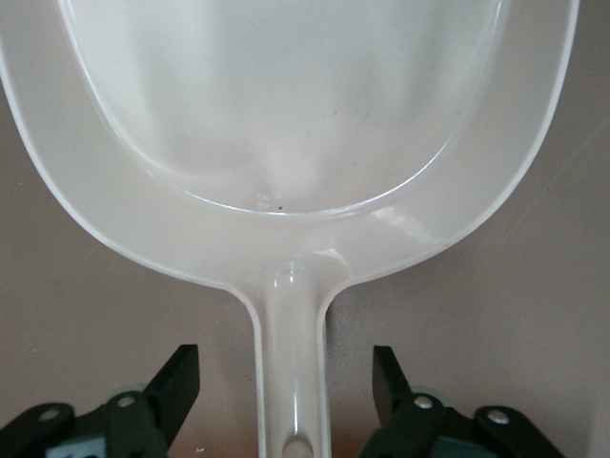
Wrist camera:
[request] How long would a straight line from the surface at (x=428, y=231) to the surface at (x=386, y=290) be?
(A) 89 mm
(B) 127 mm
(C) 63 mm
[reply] (C) 63 mm
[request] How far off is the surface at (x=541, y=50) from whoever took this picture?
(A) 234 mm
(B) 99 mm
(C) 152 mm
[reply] (C) 152 mm
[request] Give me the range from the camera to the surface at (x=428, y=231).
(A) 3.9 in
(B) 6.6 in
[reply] (B) 6.6 in
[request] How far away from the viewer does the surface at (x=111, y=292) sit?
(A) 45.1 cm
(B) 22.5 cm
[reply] (B) 22.5 cm
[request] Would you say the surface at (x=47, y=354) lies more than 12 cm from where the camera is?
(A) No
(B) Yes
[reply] (B) Yes
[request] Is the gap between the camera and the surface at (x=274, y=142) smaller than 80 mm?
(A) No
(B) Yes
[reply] (A) No
